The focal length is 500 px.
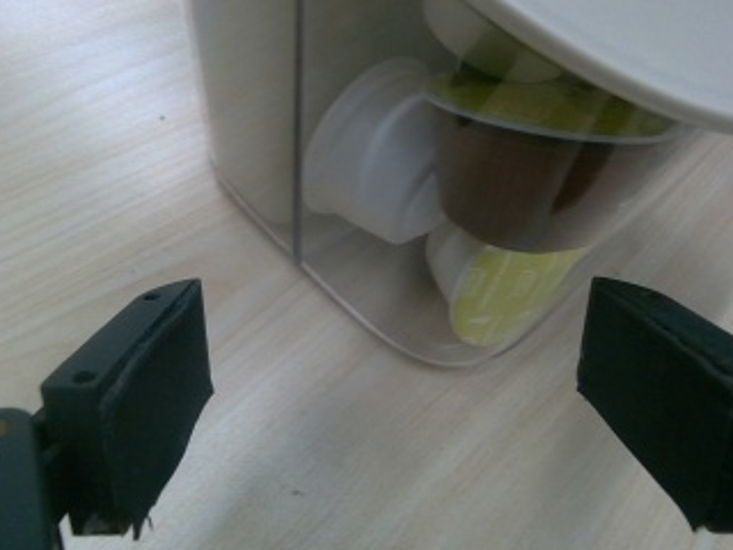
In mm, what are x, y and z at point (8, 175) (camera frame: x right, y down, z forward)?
(-139, -39, 184)

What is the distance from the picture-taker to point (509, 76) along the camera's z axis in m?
0.109

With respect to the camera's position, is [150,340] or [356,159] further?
[356,159]

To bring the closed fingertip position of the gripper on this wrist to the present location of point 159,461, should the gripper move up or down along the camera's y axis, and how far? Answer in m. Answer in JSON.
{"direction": "down", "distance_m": 0.022}

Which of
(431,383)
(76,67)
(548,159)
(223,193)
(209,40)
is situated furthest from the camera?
(76,67)

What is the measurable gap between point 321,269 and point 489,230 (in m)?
0.080

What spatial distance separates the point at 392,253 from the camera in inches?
7.41

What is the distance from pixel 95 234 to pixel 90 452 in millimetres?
138

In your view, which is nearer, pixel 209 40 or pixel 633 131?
pixel 633 131

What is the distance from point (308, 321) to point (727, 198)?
20.9 centimetres

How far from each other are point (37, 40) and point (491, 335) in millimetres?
250

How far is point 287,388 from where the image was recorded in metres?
0.155

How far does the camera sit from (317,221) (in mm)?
160

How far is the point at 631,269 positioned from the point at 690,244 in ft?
0.120

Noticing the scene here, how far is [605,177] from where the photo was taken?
95mm

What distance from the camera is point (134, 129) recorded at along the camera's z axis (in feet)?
0.684

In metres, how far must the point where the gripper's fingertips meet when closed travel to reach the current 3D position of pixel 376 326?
0.058

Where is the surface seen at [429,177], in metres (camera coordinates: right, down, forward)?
(0.017, -0.026, 0.132)

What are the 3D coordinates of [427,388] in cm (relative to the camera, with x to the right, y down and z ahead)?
(2.0, 3.7, 16.3)

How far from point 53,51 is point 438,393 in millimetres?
236

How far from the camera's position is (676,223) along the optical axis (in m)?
0.224

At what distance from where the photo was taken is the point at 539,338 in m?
0.181

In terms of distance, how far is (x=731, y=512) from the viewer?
69 mm

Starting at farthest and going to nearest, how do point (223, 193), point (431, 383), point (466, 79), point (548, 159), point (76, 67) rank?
point (76, 67), point (223, 193), point (431, 383), point (466, 79), point (548, 159)

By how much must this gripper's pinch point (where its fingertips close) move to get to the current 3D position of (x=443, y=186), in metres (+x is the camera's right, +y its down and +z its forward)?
(0.013, -0.027, 0.005)

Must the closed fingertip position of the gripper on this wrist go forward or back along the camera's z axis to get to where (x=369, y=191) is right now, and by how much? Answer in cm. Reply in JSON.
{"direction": "forward", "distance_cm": 2.3}

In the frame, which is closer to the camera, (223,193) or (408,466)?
(408,466)
